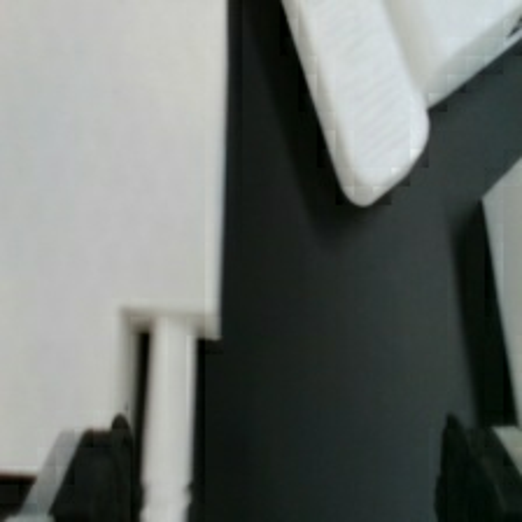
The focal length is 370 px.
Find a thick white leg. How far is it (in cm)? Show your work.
Location: (168, 418)
Edges: (145, 420), (192, 421)
Apparent size = sqrt((192 - 145)**2 + (421 - 420)**2) = 47 px
Physical size ~ 1.5 cm
Distance from the camera = focal length * physical size / apparent size = 370 * 1.5 / 47 = 11.8 cm
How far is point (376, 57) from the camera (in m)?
0.151
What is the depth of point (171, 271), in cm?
12.0
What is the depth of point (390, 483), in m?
0.143
